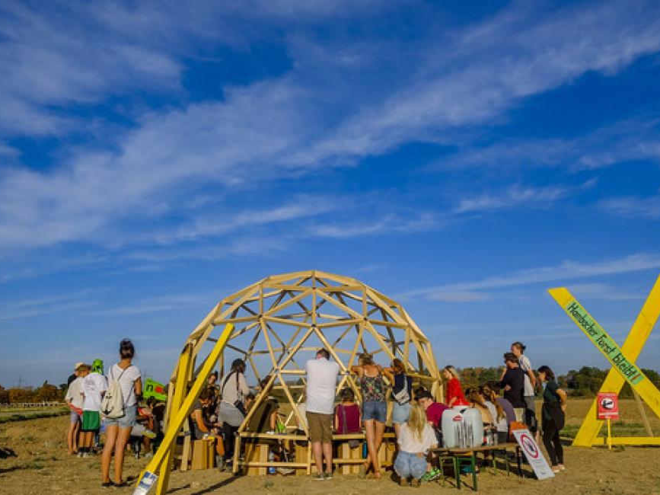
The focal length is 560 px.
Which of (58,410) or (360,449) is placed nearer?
(360,449)

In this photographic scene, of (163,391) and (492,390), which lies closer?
(492,390)

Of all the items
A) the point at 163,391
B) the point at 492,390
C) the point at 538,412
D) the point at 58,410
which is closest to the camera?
the point at 492,390

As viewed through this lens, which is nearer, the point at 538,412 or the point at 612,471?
the point at 612,471

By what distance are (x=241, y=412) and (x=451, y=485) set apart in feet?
12.8

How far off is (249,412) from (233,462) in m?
0.87

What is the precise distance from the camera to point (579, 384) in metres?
44.4

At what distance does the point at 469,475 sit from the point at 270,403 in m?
3.97

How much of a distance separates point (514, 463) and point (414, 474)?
306 centimetres

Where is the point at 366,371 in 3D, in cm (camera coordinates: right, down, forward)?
(59, 200, 890)

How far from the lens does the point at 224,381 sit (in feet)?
32.8

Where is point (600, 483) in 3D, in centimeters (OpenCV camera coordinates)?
(387, 339, 779)

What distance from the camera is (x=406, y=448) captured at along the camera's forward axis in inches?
323

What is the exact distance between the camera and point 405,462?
815 centimetres

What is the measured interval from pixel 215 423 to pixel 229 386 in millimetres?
1012

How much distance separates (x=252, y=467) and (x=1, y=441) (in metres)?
8.14

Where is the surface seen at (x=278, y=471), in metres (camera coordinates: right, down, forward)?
(-0.85, 3.75, 9.34)

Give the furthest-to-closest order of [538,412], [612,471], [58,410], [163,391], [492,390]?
[58,410]
[538,412]
[163,391]
[492,390]
[612,471]

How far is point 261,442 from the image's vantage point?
9.60 m

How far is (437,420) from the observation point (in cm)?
926

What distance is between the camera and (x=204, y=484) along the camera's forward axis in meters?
8.42

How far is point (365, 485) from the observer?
810 cm

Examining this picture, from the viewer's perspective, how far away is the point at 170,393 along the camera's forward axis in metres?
10.3
